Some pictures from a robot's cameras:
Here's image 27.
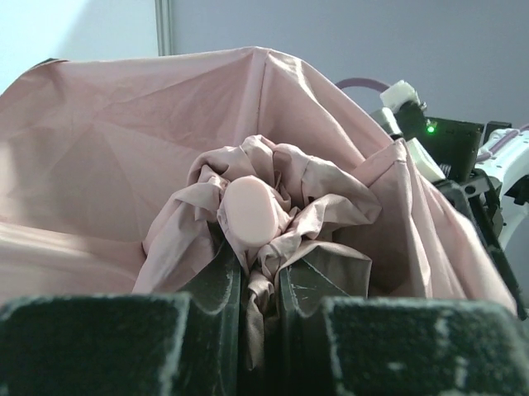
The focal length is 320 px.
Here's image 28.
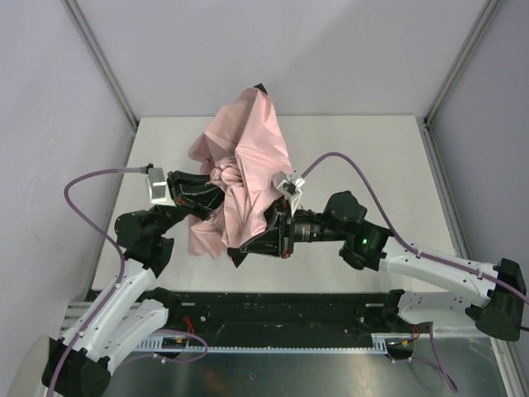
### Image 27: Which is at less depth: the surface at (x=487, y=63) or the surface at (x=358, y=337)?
the surface at (x=358, y=337)

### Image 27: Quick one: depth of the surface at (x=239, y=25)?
about 0.807 m

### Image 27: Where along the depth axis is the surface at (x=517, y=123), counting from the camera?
about 0.667 m

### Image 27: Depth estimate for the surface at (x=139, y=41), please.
about 0.831 m

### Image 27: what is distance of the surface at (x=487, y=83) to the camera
about 0.662 m

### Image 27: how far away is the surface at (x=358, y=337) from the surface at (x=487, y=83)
about 0.812 m

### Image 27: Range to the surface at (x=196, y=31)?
about 0.854 m

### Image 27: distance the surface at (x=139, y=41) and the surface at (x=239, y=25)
about 0.262 m

